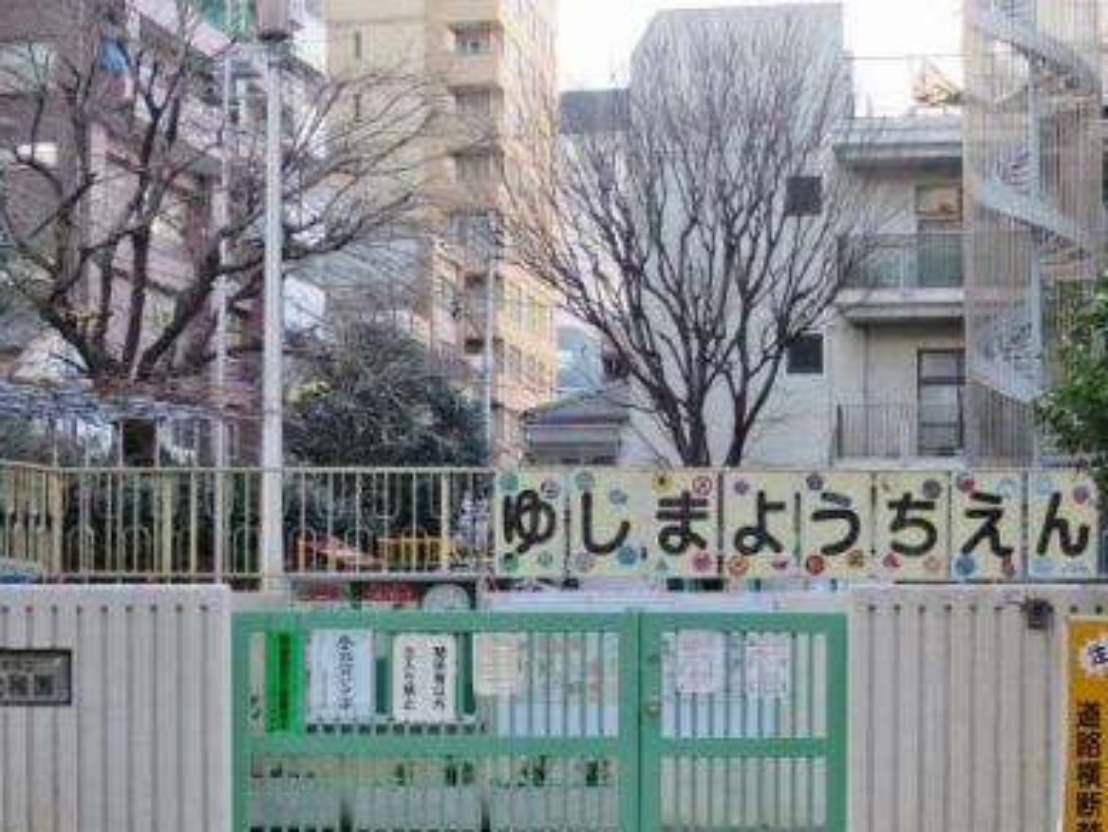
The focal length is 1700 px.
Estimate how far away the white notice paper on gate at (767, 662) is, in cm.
1004.7
